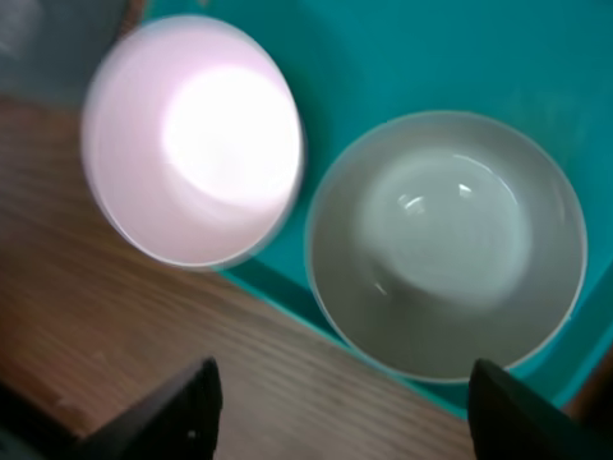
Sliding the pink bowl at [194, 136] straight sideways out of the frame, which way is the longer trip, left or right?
Right
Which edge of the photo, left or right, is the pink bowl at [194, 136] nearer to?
Left
